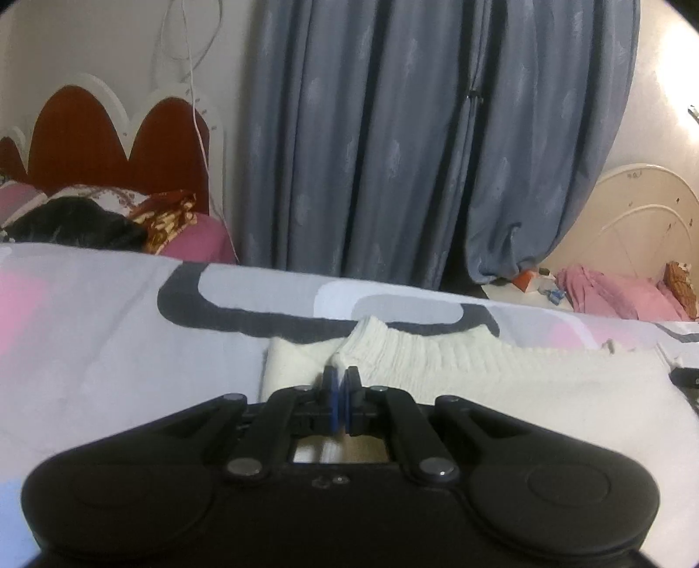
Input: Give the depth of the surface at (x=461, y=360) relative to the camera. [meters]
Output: ~0.193 m
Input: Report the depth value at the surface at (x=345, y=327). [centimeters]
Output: ~20.7 cm
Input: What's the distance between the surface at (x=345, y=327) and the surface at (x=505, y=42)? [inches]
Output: ~43.4 in
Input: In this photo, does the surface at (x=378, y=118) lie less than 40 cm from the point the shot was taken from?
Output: nope
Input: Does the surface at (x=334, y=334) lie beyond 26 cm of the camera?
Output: nope
